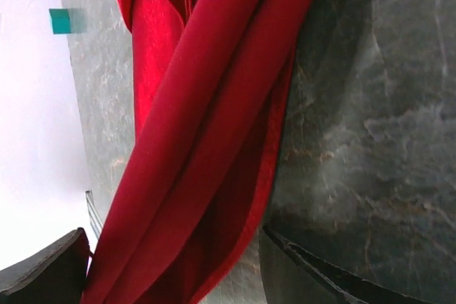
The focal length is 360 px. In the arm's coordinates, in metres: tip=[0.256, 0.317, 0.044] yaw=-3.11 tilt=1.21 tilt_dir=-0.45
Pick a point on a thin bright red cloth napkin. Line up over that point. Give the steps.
Thin bright red cloth napkin: pixel (213, 41)
Going straight down, the gripper lands at: (213, 227)
Error right in the image ≈ 0.018 m
Error up in the image ≈ 0.074 m
Image right, in the arm's axes = (cos(yaw), sin(yaw)) = (cos(-3.11), sin(-3.11)) = (-1.000, -0.032)
Image up, in the arm's axes = (-sin(yaw), cos(yaw)) = (0.032, -1.000)
Move = error right · image right + error up · image up = 0.018 · (-1.000, -0.032) + 0.074 · (0.032, -1.000) = (-0.016, -0.075) m
New position = tip + move = (0.256, 0.317) + (-0.016, -0.075) = (0.240, 0.242) m
Length of the move = √((-0.016)² + (-0.075)²) = 0.077 m
Lined up before moving (within 0.02 m)? 0.077 ≥ 0.02, so no
